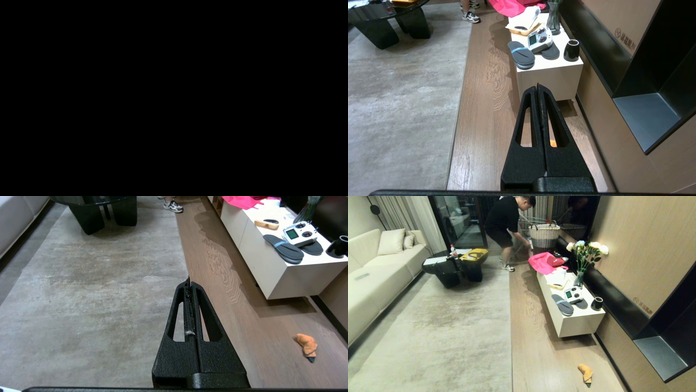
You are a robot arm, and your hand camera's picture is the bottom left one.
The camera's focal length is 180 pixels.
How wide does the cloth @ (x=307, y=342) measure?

Approximately 8.1 cm

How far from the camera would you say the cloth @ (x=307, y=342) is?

Approximately 102.8 cm

